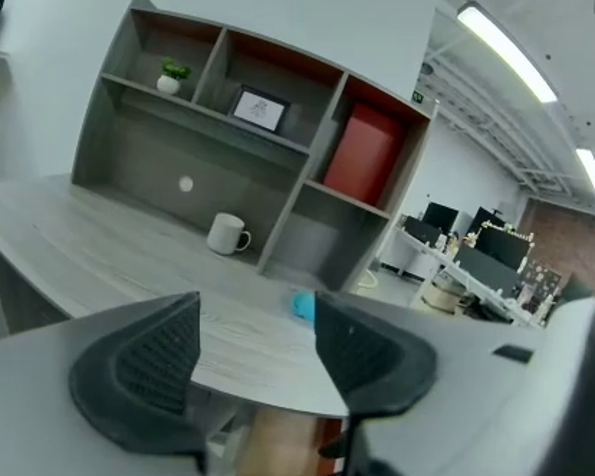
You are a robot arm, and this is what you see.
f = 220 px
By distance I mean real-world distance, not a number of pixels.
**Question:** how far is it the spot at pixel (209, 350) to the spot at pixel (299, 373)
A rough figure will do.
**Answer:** approximately 15 cm

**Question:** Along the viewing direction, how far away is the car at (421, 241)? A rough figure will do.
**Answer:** no car in view

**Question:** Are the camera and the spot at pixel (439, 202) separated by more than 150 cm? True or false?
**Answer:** true

